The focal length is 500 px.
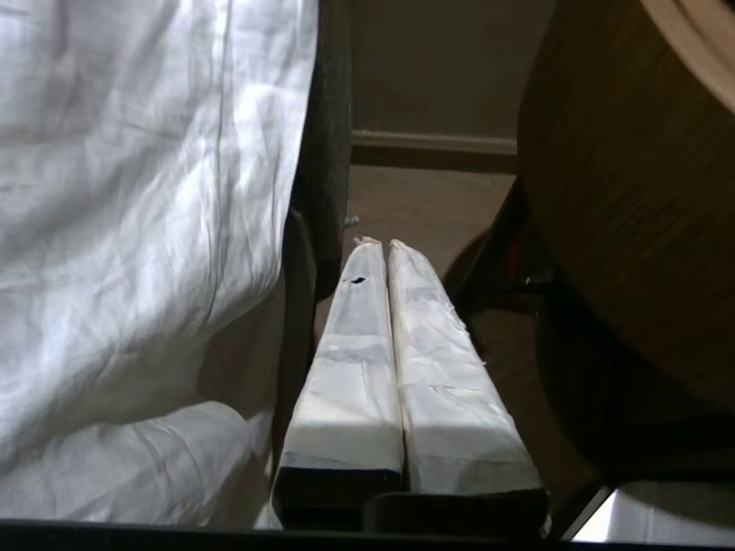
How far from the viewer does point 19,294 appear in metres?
0.129

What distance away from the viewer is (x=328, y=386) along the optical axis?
0.280 feet

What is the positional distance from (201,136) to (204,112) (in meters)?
0.010

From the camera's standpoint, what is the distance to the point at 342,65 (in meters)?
0.474

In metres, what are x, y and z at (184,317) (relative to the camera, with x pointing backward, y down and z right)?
(-0.172, 0.015, -0.065)

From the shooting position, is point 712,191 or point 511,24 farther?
point 511,24

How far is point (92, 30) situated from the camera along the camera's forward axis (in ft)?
0.501

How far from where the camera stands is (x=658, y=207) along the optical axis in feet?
0.774

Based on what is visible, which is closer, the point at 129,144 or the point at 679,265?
the point at 129,144

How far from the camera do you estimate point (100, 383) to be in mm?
144

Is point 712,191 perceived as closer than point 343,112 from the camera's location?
Yes

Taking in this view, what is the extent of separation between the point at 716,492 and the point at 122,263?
1.682 feet

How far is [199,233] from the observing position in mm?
182

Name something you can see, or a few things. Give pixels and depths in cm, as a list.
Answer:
- dark skirting board (432, 148): 83.8 cm

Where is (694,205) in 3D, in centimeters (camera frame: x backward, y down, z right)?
(-21.8, -3.0, 13.8)

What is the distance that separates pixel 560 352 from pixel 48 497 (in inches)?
29.30

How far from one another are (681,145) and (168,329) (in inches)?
8.39

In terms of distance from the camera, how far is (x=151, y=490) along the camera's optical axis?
164 mm
